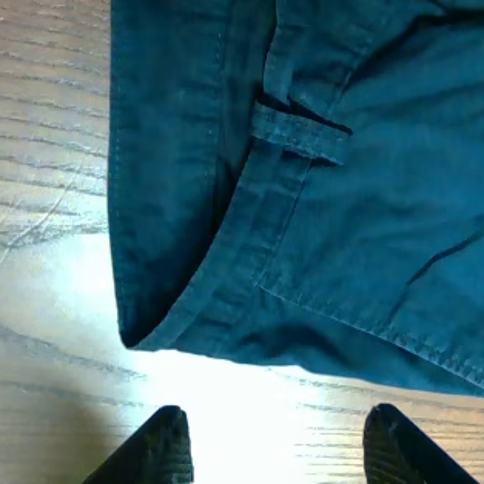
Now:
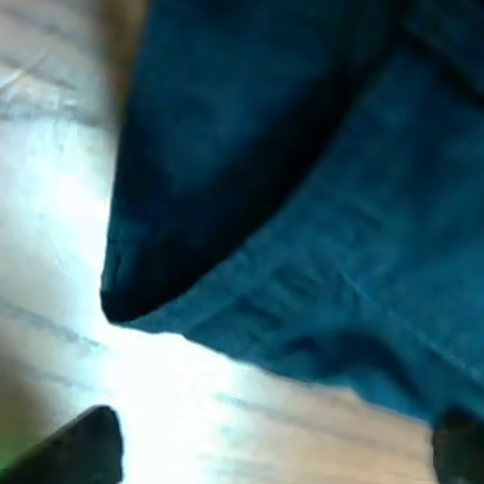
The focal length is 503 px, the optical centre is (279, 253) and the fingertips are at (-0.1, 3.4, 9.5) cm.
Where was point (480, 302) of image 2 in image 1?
[366, 287]
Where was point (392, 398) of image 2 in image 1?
[327, 366]
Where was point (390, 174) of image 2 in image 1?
[269, 221]
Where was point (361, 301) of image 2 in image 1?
[282, 303]
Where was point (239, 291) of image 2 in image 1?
[196, 311]
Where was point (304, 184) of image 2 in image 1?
[214, 239]
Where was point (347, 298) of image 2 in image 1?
[271, 302]
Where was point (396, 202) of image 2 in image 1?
[278, 236]
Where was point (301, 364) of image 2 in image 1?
[254, 352]
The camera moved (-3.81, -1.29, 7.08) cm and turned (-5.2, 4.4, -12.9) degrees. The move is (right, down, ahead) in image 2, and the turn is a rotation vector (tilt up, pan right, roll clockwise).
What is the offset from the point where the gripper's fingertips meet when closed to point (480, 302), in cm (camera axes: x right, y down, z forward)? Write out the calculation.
Match in image 1: (366, 287)
Lens distortion: small
Without the rotation = (366, 287) rotated by (5.2, -4.4, 12.9) degrees = (322, 256)
Parallax in x = 322 − 480 = -158 px
Pixels from centre = 322 − 279 = 43 px
Depth = (focal length × move right − pixels from centre × move ahead) / parallax = (503 × (-3.81) − 43 × 7.08) / (-158) = (-1916.43 − 304.44) / (-158) = -2220.87 / (-158) = 14.1 cm
Right of the camera = (x − centre x) × depth / focal length = (480 − 279) × 14.1 / 503 = 5.6 cm
Down from the camera = (y − centre y) × depth / focal length = (302 − 253) × 14.1 / 503 = 1.4 cm
From the fingertips = (right, down, depth) − fingertips = (5.6, 1.4, 14.1) − (-0.1, 3.4, 9.5) = (5.7, -2.0, 4.6) cm
Is that point where the fingertips would close? no
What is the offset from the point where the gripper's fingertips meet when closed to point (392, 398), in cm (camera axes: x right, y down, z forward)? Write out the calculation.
Match in image 1: (327, 366)
Lens distortion: small
Without the rotation = (327, 366) rotated by (5.2, -4.4, 12.9) degrees = (267, 322)
Parallax in x = 267 − 392 = -125 px
Pixels from centre = 267 − 279 = -12 px
Depth = (focal length × move right − pixels from centre × move ahead) / parallax = (503 × (-3.81) − (-12) × 7.08) / (-125) = (-1916.43 − (-84.96)) / (-125) = -1831.47 / (-125) = 14.7 cm
Right of the camera = (x − centre x) × depth / focal length = (392 − 279) × 14.7 / 503 = 3.3 cm
Down from the camera = (y − centre y) × depth / focal length = (398 − 253) × 14.7 / 503 = 4.2 cm
From the fingertips = (right, down, depth) − fingertips = (3.3, 4.2, 14.7) − (-0.1, 3.4, 9.5) = (3.4, 0.8, 5.2) cm
Is that point where the fingertips would close? no
